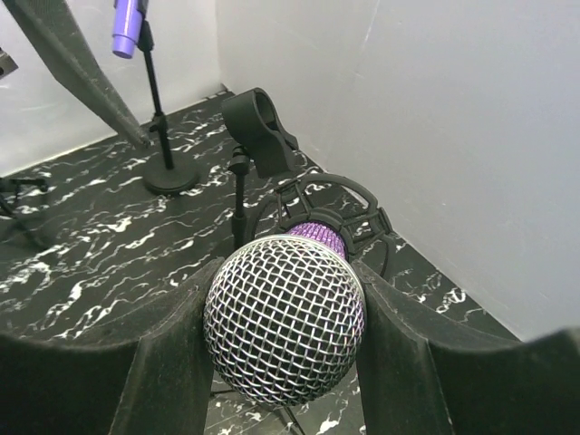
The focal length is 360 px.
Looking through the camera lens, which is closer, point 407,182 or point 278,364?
point 278,364

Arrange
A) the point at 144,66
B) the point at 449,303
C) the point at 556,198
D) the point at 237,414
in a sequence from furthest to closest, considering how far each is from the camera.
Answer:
the point at 144,66
the point at 449,303
the point at 556,198
the point at 237,414

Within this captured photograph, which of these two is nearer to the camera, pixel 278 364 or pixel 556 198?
pixel 278 364

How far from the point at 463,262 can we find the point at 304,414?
1.225 feet

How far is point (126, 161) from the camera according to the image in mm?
745

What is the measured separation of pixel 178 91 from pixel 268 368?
3.016 feet

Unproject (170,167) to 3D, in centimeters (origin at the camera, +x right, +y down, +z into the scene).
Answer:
(-24.3, -10.9, 72.1)

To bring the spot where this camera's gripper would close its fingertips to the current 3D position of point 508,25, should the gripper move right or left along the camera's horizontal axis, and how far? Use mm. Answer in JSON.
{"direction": "right", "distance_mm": 259}

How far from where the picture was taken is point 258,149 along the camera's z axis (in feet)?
1.250

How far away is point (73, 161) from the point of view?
731 mm

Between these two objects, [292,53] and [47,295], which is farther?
[292,53]

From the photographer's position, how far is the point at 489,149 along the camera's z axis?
0.499 meters

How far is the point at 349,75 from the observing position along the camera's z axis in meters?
0.626

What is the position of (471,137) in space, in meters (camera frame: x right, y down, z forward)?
(0.262, -0.121, 0.510)

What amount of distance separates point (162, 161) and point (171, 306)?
2.288 feet

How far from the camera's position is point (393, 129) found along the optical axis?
0.609m

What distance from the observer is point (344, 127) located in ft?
2.277

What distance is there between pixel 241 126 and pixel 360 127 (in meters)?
0.363

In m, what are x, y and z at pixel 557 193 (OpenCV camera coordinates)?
(0.349, -0.036, 0.459)

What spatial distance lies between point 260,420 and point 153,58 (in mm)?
756

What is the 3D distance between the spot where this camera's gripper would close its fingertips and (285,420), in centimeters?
42.9

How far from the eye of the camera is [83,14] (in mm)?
645

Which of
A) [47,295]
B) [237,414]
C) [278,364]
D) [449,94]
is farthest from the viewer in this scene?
[47,295]

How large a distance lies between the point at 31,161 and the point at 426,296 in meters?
0.819

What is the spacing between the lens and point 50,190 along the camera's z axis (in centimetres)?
68.0

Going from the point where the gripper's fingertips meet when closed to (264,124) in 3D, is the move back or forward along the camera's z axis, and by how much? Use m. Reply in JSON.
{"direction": "forward", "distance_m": 0.204}

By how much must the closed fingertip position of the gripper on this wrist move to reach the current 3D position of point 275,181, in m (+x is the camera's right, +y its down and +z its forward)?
(-0.031, -0.104, 0.611)
